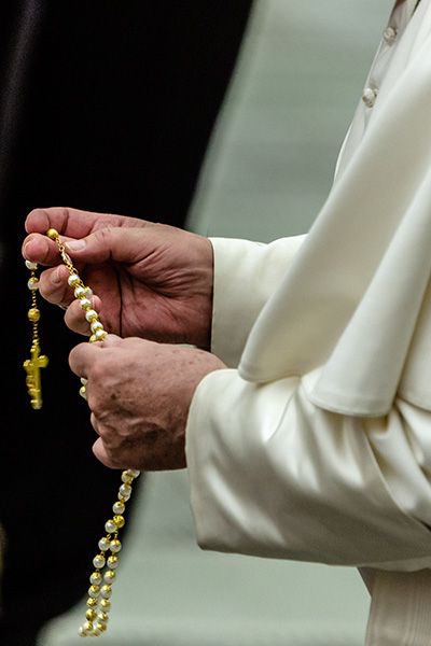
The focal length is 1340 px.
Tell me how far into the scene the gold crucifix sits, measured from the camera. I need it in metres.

1.12 m

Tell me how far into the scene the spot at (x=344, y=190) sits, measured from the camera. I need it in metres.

0.84 m

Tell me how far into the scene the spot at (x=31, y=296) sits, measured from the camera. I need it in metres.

1.45 m

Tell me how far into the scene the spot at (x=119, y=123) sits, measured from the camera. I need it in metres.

1.40 m

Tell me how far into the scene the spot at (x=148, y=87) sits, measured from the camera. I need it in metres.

1.41 m

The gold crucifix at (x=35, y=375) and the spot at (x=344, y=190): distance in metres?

0.39 m

